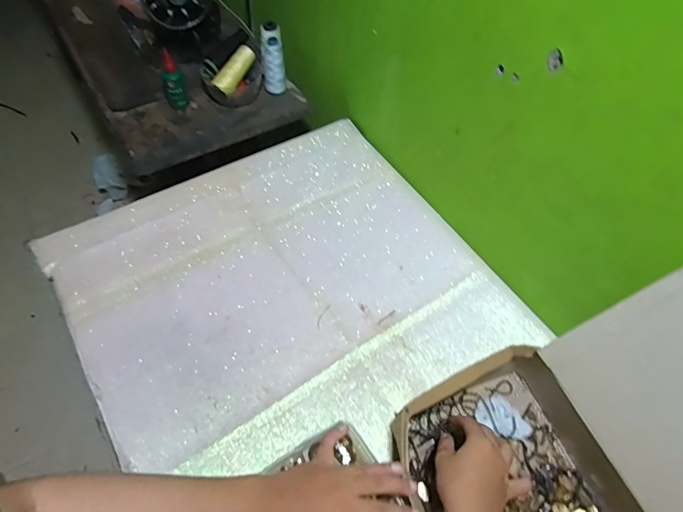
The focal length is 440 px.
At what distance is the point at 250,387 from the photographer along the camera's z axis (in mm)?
595

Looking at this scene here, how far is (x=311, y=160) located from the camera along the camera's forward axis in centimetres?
82.6

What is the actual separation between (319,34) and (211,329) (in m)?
0.621

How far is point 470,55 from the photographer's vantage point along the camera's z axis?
568mm

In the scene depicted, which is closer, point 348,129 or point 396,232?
point 396,232

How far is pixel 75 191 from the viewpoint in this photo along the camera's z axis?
5.468 ft

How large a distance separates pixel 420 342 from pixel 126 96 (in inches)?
30.50

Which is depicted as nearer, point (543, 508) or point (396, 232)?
point (543, 508)

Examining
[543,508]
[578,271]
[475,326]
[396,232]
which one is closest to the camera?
[543,508]

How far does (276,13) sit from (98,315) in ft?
2.408

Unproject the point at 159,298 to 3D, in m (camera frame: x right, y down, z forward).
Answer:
(-0.278, 0.065, 0.665)

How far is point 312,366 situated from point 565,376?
0.321 metres

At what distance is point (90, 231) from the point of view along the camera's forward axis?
70.1 cm

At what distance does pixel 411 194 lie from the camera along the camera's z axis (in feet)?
2.652

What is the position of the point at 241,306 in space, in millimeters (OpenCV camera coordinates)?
(-153, 77, 663)

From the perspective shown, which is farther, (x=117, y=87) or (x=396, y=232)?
(x=117, y=87)

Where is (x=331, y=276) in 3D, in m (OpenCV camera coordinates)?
(-0.017, 0.034, 0.703)

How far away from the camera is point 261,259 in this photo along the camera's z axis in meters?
0.714

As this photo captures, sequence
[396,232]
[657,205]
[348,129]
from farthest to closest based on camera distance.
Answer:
[348,129]
[396,232]
[657,205]

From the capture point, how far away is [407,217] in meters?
0.776

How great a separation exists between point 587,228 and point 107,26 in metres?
1.154

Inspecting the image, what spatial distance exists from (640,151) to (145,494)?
0.577 m

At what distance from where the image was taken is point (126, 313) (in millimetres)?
651
